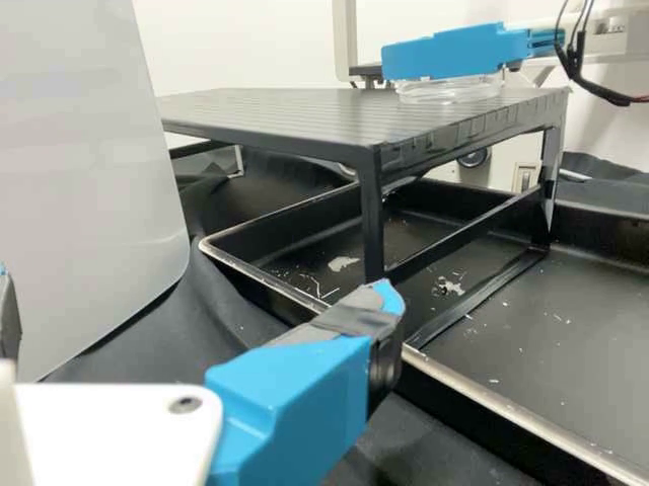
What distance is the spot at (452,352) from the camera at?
31.2 centimeters

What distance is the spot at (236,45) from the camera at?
98.9 centimeters

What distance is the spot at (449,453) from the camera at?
23.6 centimeters

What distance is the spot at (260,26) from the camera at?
97.5 centimeters

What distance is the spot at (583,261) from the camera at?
40.9 centimeters

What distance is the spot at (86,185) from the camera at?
32.8 centimeters

